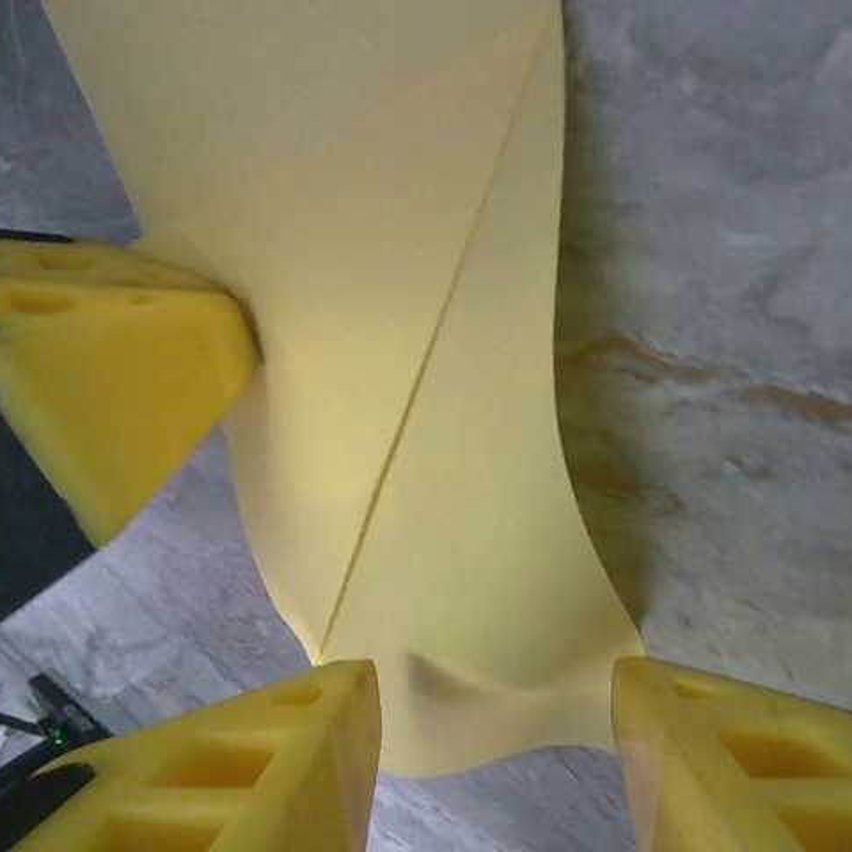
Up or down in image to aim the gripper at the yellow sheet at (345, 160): up
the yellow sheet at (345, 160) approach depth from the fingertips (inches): 1
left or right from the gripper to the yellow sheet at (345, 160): left
